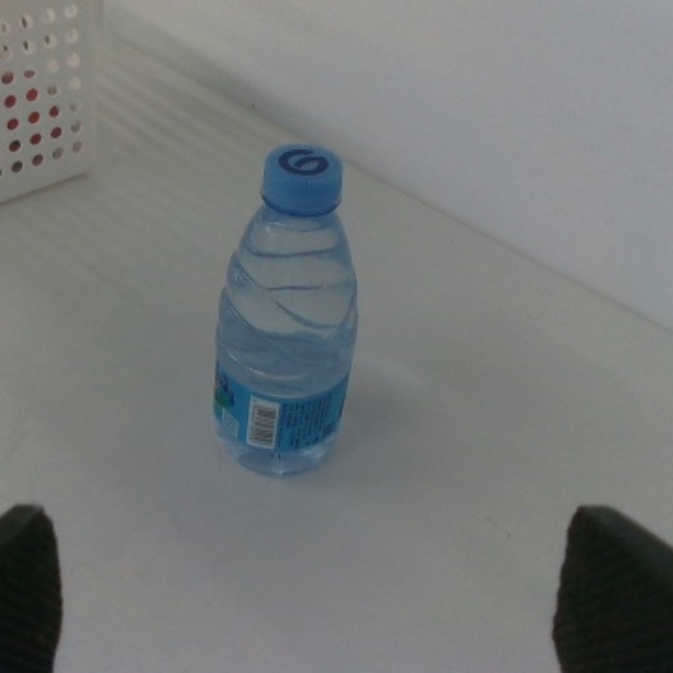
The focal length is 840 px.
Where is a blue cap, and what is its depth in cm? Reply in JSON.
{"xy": [303, 169], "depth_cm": 33.3}
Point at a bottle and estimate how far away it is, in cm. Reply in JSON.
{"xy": [288, 298], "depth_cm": 35.4}
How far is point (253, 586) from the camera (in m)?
0.377
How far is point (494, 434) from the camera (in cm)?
45.2
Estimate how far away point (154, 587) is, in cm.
37.2
